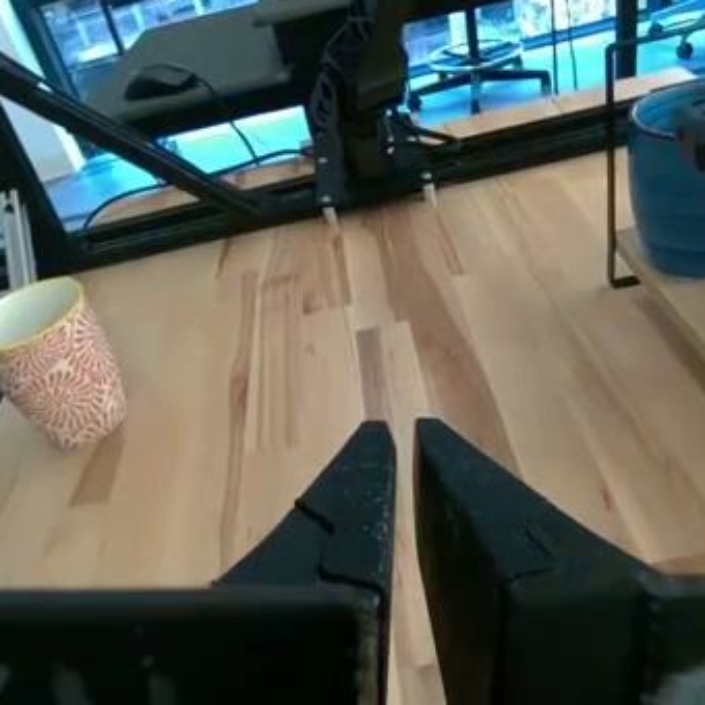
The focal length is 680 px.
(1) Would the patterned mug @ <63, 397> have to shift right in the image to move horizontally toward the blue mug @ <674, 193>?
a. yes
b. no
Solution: a. yes
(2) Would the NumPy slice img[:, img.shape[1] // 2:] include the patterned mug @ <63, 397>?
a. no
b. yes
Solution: a. no
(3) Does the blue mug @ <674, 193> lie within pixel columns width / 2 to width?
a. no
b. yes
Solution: b. yes
